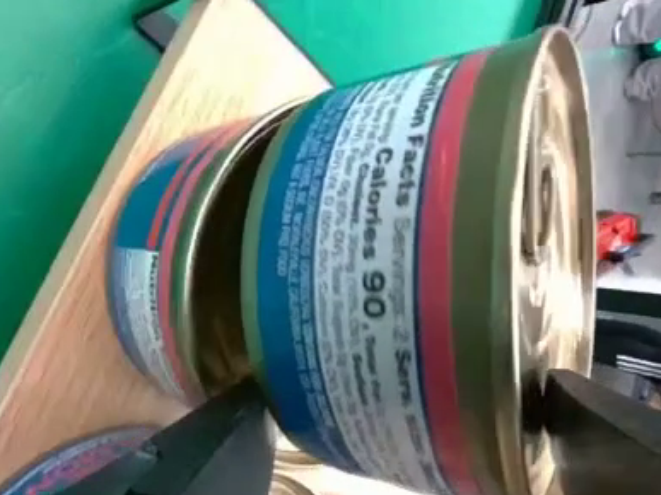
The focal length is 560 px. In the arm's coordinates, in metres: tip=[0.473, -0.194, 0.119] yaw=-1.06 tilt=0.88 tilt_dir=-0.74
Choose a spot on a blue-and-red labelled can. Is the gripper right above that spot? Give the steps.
Blue-and-red labelled can: pixel (402, 282)
Where the gripper would land: (125, 335)
Error right in the picture ≈ -0.022 m (as if seen from straight overhead; perspective puts the point's pixel right of the landing spot)
Error up in the picture ≈ 0.025 m
Picture right, in the arm's axes = (cos(yaw), sin(yaw)) = (cos(-1.06), sin(-1.06)) = (0.489, -0.872)
Picture up, in the arm's axes = (-sin(yaw), cos(yaw)) = (0.872, 0.489)
Move = error right * picture right + error up * picture up = -0.022 * (0.489, -0.872) + 0.025 * (0.872, 0.489) = (0.011, 0.031) m
Target = tip + move = (0.473, -0.194) + (0.011, 0.031) = (0.484, -0.163) m
Length of the move = sqrt(0.011^2 + 0.031^2) = 0.033 m
Lined up (within 0.02 m)? 0.033 >= 0.02, so no
